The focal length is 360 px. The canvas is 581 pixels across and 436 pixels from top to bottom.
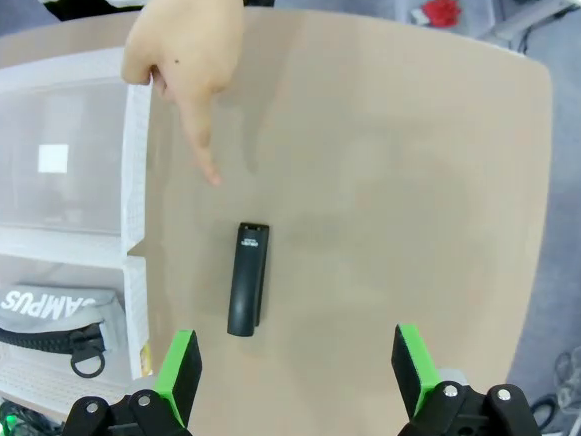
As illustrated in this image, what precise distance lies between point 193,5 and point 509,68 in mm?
377

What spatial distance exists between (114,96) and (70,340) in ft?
0.916

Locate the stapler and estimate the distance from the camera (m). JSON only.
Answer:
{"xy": [249, 277], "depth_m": 0.359}

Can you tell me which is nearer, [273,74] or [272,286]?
[273,74]

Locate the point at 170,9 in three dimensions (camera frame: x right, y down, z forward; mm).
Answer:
(-75, -132, 195)

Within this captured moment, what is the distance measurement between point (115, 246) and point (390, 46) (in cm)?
37.5

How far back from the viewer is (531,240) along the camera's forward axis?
39.5 cm

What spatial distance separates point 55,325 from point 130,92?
0.841 feet

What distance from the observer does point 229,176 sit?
0.390 metres

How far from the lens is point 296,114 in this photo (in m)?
0.381

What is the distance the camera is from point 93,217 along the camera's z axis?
0.394 m

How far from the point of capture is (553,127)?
47.18 inches

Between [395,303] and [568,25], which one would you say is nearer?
[395,303]

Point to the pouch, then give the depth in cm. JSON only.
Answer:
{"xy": [40, 308], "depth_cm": 36.9}

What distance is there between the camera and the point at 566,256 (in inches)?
50.36

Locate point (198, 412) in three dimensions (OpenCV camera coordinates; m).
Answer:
(-0.124, 0.259, 0.428)

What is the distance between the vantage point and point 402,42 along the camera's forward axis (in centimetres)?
36.9

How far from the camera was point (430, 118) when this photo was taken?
37.9 cm

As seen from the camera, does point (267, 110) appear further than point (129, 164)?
Yes
